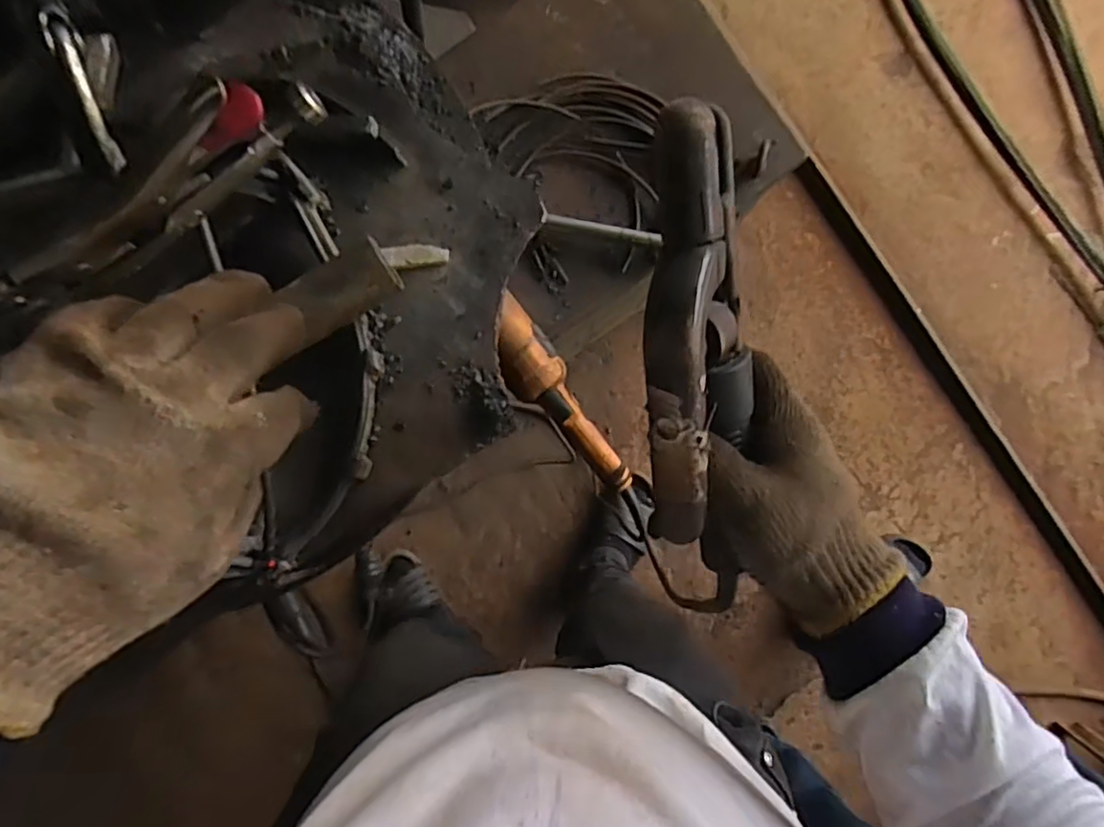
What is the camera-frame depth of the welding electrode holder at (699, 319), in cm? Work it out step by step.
Edges: (680, 97), (702, 532)
Actual size across the view: about 19.3 cm
Size in the image = sqrt((702 - 680)^2 + (532 - 97)^2) = 436 px
Focal length: about 650 px
Distance = focal length * actual size / size in the image = 650 * 19.3 / 436 = 28.8 cm
